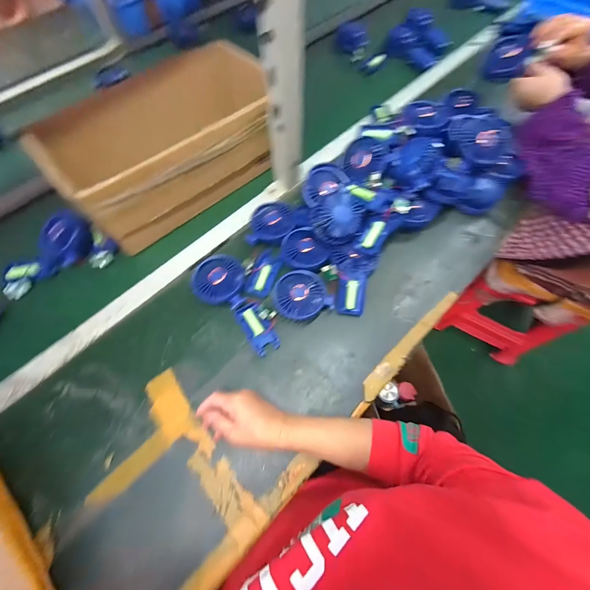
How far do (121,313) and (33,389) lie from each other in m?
0.17

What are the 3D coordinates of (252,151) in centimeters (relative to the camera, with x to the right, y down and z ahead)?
(-8.4, -28.5, 53.2)

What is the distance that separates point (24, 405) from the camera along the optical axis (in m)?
0.42

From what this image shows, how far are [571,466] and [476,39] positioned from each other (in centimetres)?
187.9

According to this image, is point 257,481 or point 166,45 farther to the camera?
point 166,45

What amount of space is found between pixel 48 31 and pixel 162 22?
44.4 cm

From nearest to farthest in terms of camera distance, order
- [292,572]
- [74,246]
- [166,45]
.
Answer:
[292,572] < [74,246] < [166,45]

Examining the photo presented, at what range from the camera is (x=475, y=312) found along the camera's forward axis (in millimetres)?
1081

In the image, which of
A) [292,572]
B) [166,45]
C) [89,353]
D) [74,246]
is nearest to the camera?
[292,572]

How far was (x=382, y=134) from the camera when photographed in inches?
20.05

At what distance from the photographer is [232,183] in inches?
22.60

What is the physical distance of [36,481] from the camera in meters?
0.38

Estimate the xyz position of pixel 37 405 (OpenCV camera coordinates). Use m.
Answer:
(-0.401, 0.172, 0.417)

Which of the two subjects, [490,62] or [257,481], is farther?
[490,62]

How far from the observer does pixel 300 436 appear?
0.36m

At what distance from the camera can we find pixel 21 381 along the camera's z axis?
43.8cm

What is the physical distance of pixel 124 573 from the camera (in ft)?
1.21

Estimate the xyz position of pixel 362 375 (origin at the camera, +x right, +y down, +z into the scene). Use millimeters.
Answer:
(111, 131, 438)

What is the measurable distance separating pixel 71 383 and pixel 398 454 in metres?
0.50

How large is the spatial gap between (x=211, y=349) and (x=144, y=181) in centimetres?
30.2

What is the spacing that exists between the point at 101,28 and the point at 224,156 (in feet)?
2.29

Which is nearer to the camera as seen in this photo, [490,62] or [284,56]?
[284,56]

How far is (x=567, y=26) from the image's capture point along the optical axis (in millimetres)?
502
